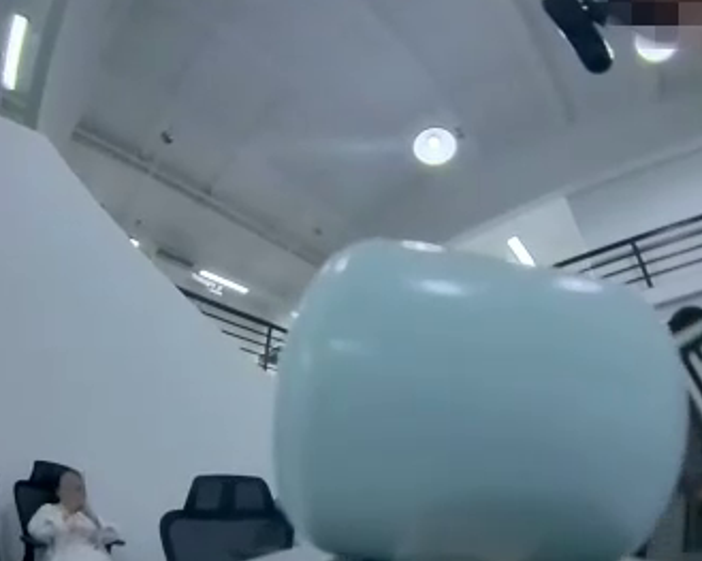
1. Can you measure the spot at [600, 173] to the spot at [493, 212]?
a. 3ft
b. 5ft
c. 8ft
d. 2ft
b. 5ft
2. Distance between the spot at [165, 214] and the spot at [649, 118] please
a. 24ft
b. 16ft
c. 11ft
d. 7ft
a. 24ft
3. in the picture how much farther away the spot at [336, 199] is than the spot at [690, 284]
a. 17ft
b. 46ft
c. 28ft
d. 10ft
d. 10ft
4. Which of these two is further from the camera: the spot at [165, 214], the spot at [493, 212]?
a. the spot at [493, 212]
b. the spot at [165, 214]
b. the spot at [165, 214]
